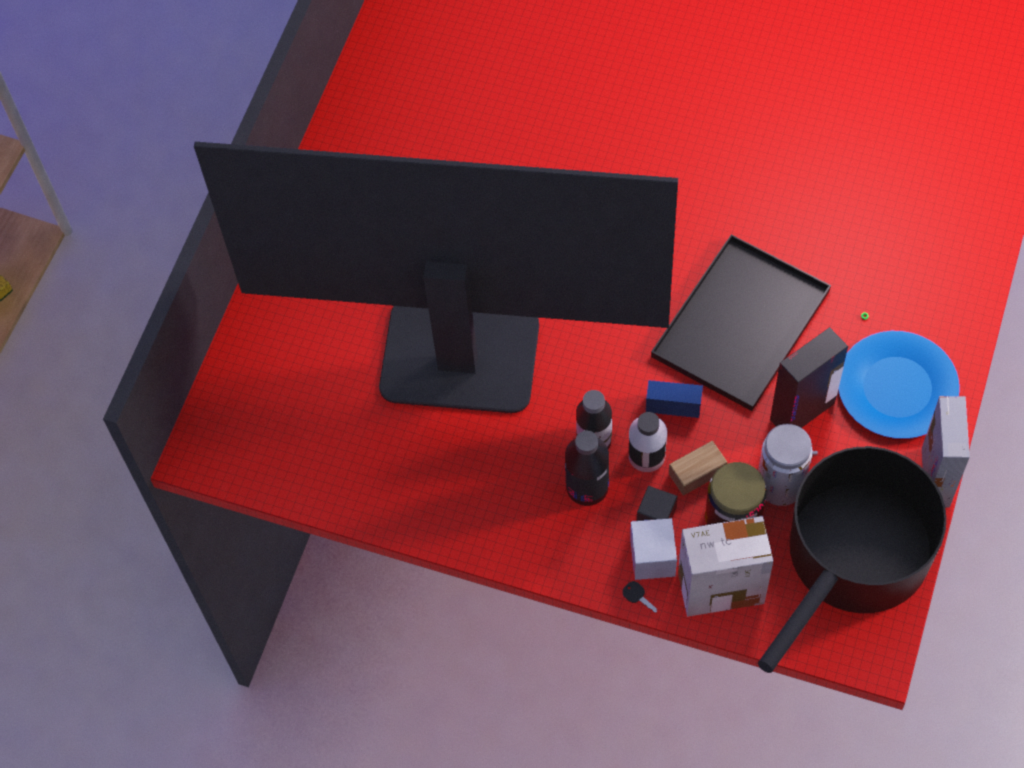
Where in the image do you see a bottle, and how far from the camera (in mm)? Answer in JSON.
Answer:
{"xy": [647, 442], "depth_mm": 2732}

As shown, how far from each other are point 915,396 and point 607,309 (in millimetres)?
477

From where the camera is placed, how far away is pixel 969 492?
3.759m

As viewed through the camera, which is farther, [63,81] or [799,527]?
[63,81]

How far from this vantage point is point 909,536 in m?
2.742

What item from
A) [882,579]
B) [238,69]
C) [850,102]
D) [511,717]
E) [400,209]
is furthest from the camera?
[238,69]

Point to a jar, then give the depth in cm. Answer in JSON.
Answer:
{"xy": [785, 463], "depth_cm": 265.5}

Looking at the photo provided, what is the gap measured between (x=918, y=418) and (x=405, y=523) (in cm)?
73.9

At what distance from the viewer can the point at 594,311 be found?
2723mm

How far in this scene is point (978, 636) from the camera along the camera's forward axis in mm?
3631

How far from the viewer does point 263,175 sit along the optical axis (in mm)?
2506

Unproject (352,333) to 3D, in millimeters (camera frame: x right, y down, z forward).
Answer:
(-234, -74, 2924)

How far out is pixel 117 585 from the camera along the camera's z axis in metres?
3.742

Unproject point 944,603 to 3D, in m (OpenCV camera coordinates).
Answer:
(0.795, 0.404, 3.662)

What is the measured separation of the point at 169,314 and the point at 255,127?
0.320m

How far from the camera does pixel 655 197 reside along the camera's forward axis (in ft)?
8.027

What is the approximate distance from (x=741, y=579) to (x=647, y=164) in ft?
2.409

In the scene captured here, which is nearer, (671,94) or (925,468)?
(925,468)

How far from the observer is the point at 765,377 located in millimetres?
2862
